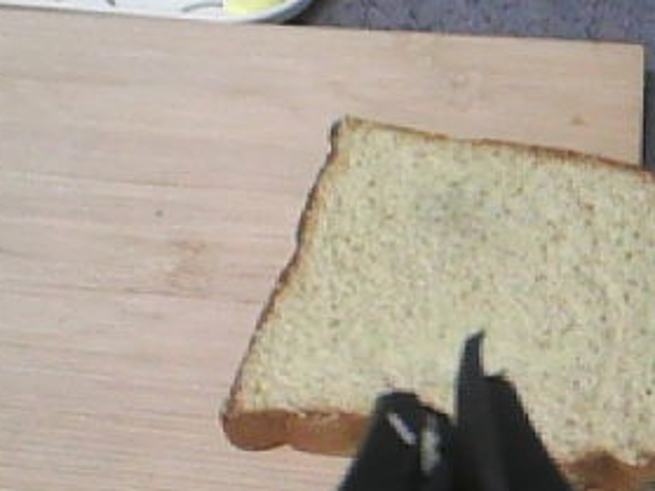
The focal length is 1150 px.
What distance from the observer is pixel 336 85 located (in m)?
0.419

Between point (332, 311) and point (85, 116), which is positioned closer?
point (332, 311)

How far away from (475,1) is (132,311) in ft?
0.637

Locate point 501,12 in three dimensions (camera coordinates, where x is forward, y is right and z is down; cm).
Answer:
(45.8, 7.0, -9.4)

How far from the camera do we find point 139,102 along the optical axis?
0.425 m

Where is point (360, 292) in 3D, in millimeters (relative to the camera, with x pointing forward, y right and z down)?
(341, 10, 14)

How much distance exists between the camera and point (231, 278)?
1.223 ft

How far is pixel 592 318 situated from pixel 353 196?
86 mm

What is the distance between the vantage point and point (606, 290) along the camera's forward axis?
0.329 meters

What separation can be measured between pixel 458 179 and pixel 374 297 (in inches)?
1.98

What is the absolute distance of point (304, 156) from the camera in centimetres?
40.0

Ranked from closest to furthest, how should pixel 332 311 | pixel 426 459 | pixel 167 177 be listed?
pixel 426 459 < pixel 332 311 < pixel 167 177

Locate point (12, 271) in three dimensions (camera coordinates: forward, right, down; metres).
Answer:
(0.384, -0.100, 0.008)

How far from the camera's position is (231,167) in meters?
0.401

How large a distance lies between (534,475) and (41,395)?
280mm

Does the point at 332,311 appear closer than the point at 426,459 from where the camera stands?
No

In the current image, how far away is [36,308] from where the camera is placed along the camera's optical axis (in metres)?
0.374

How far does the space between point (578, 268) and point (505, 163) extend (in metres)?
0.047

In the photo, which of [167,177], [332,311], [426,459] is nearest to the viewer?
[426,459]

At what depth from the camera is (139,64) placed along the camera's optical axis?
437mm

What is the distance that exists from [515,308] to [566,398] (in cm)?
3.2

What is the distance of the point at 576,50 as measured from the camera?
1.360ft

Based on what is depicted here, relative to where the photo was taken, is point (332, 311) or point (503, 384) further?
point (332, 311)
